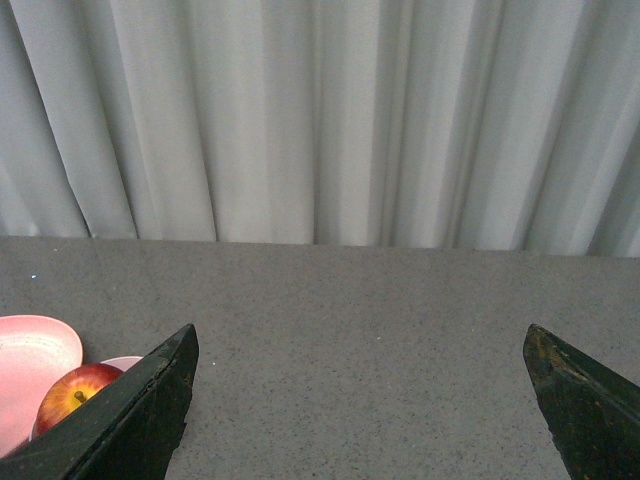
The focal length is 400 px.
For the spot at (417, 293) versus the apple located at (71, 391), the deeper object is the spot at (417, 293).
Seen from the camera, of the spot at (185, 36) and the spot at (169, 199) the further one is the spot at (169, 199).
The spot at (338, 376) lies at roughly 44.6 centimetres from the camera.
